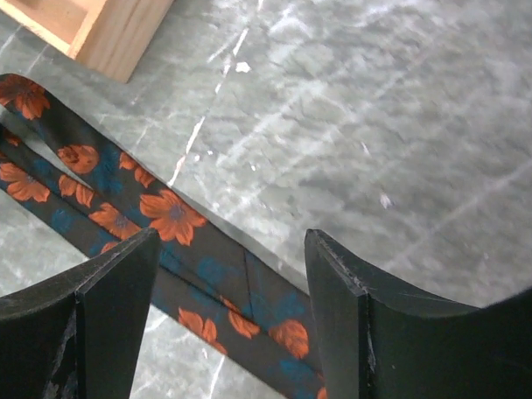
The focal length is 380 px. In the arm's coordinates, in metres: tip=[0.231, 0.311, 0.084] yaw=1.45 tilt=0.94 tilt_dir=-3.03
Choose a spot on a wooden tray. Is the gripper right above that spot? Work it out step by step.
Wooden tray: pixel (95, 18)
Going straight down, the gripper lands at: (276, 227)
Error right in the image ≈ -0.083 m
Error up in the image ≈ 0.111 m
Image right, in the arm's axes = (cos(yaw), sin(yaw)) = (cos(1.45), sin(1.45)) = (0.121, 0.993)
Image up, in the arm's axes = (-sin(yaw), cos(yaw)) = (-0.993, 0.121)
Move = error right × image right + error up × image up = -0.083 × (0.121, 0.993) + 0.111 × (-0.993, 0.121) = (-0.120, -0.069) m
Goal = tip + move = (0.231, 0.311) + (-0.120, -0.069) = (0.111, 0.242) m
Distance to move = √((-0.120)² + (-0.069)²) = 0.138 m
Lined up (within 0.02 m)? 0.138 ≥ 0.02, so no
